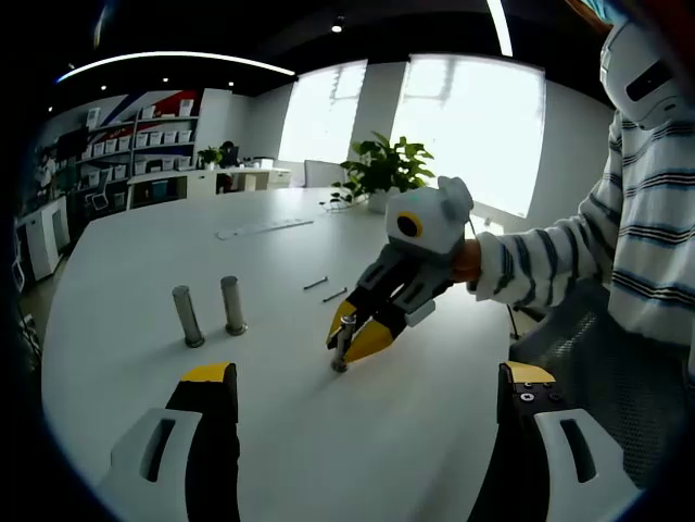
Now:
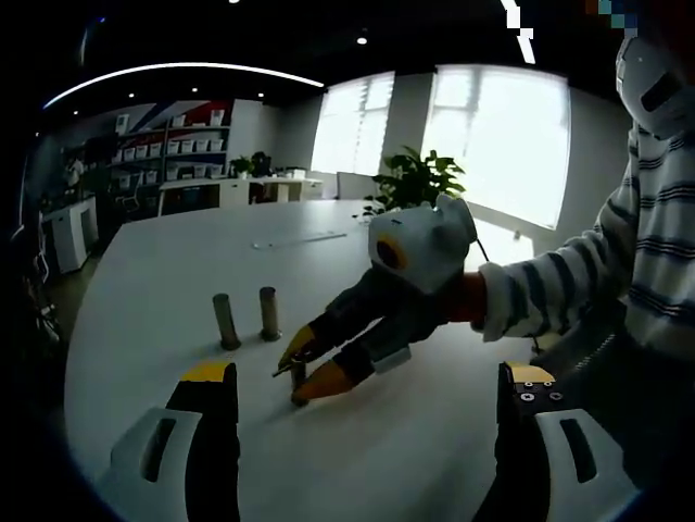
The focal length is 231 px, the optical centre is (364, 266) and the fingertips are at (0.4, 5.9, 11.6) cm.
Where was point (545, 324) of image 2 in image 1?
[532, 293]
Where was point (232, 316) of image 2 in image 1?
[193, 311]
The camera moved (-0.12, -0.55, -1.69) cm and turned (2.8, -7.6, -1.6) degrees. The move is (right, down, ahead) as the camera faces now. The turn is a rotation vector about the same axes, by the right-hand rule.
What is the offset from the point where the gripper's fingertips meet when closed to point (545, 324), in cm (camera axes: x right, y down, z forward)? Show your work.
Same point in image 1: (532, 293)
Lens distortion: too large to triangulate
Estimated depth: about 18.8 cm
Right of the camera: about 19.7 cm
Down from the camera: about 6.3 cm
Offset = (right, down, depth) - fingertips = (19.7, 6.3, 18.8) - (0.4, 5.9, 11.6) = (19.3, 0.4, 7.2) cm
Between the fingers? no
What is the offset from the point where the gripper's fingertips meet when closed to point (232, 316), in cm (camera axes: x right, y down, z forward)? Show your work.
Same point in image 1: (193, 311)
Lens distortion: too large to triangulate
Estimated depth: about 21.8 cm
Right of the camera: about -14.4 cm
Down from the camera: about 5.5 cm
Offset = (right, down, depth) - fingertips = (-14.4, 5.5, 21.8) - (0.4, 5.9, 11.6) = (-14.8, -0.4, 10.2) cm
Between the fingers? no
